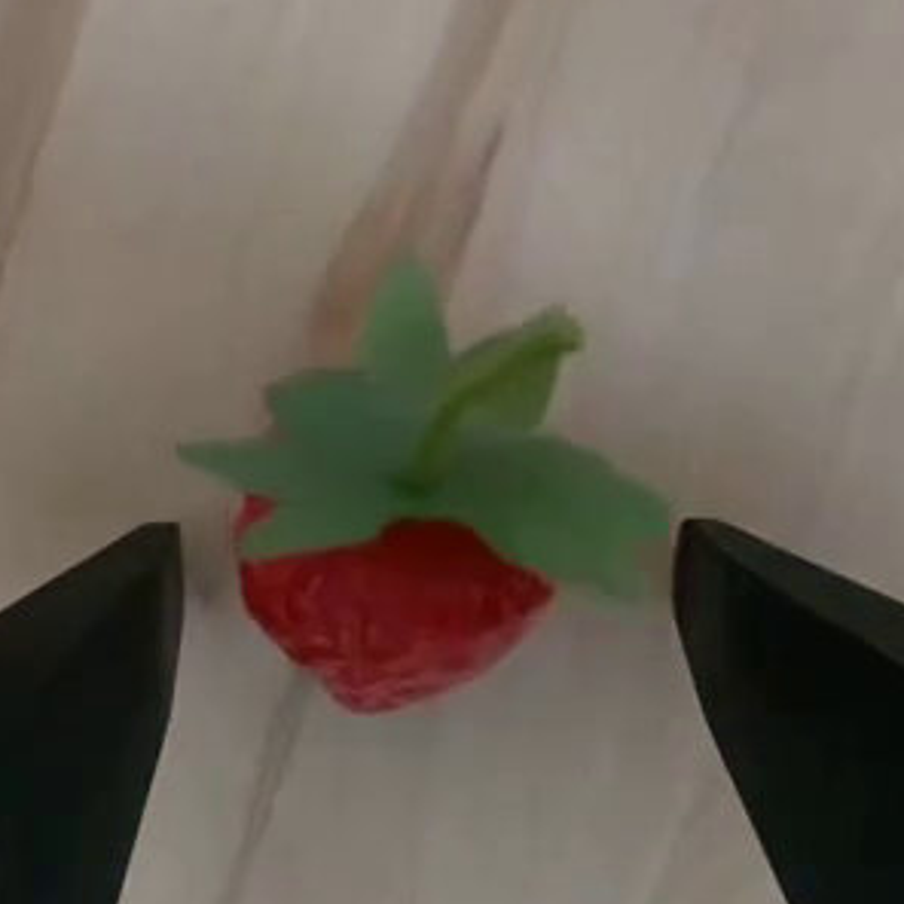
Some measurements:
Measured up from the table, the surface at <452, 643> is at 2.6 centimetres.
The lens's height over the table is 11.1 centimetres.
